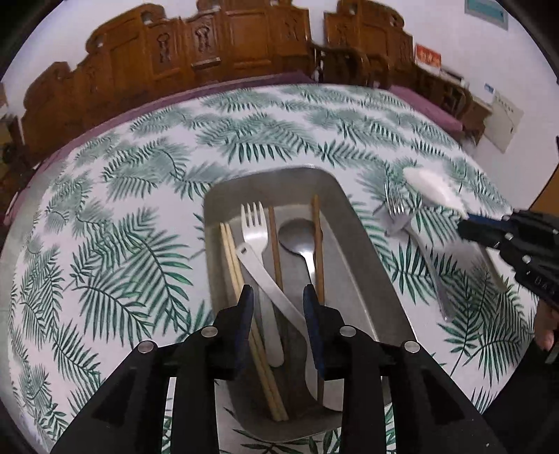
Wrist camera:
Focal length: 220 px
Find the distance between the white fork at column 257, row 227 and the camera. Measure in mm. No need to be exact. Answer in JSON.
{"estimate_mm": 213}

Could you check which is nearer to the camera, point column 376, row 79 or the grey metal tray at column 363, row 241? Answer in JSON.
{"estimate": "grey metal tray at column 363, row 241"}

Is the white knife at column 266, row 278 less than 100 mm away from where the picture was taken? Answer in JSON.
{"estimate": false}

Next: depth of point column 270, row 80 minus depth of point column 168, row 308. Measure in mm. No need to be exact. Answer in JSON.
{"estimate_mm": 711}

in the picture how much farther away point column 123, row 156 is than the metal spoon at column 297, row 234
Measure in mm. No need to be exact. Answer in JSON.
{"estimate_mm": 118}

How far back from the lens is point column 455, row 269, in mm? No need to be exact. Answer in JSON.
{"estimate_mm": 194}

